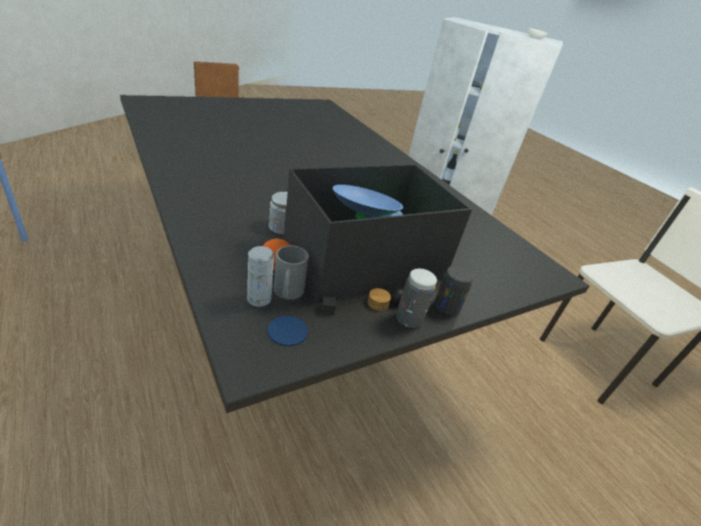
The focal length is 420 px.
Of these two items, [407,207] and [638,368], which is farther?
[638,368]

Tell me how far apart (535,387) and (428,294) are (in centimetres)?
127.8

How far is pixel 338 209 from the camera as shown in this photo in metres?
1.163

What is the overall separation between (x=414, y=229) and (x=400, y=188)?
284 millimetres

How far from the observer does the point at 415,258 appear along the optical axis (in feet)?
3.383

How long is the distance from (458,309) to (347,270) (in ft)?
0.955

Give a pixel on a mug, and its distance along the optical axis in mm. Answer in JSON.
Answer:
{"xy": [290, 272], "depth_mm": 912}

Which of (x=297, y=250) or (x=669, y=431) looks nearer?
(x=297, y=250)

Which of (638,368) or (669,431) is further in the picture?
(638,368)

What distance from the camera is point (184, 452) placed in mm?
1380

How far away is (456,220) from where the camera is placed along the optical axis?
101.2cm

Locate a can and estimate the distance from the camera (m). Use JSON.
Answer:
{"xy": [259, 275], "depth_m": 0.878}

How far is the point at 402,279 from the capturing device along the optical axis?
105.8cm

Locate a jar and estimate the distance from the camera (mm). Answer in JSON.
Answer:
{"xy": [416, 298], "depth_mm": 903}

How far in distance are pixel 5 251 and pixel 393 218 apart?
2.077m

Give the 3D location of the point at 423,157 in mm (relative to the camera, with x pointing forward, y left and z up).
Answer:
(2519, -444, 640)

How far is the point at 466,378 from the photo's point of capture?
6.051ft

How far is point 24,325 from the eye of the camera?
1.682 meters

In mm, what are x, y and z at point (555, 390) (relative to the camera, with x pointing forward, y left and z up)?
(1872, -922, -574)

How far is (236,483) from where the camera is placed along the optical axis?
1329 millimetres
